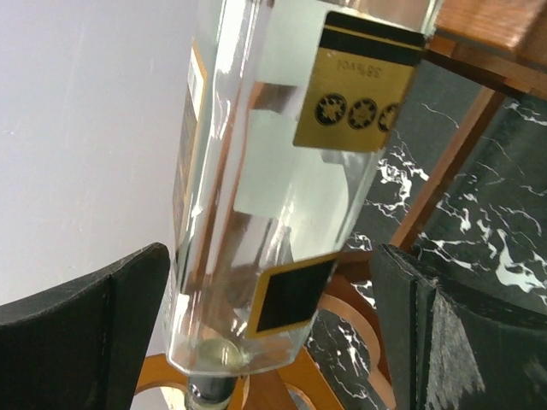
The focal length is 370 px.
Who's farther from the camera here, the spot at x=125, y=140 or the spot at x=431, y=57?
spot at x=125, y=140
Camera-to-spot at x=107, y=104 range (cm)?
40.2
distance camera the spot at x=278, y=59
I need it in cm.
9.5
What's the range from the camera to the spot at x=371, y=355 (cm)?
26.6
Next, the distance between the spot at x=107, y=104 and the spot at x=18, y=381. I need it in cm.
38.6
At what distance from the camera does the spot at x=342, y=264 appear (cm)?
32.8
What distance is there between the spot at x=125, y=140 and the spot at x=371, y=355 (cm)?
34.8
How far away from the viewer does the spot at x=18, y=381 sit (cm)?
6.7
